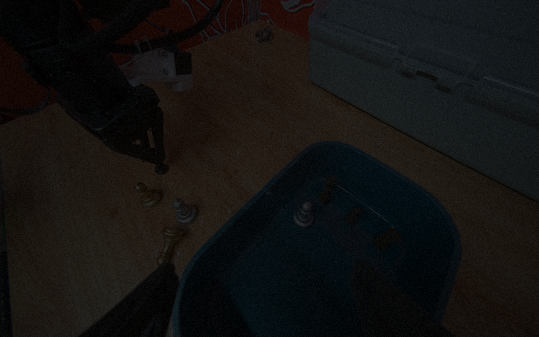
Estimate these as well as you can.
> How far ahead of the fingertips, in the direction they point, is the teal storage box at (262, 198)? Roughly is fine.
The teal storage box at (262, 198): 10 cm.
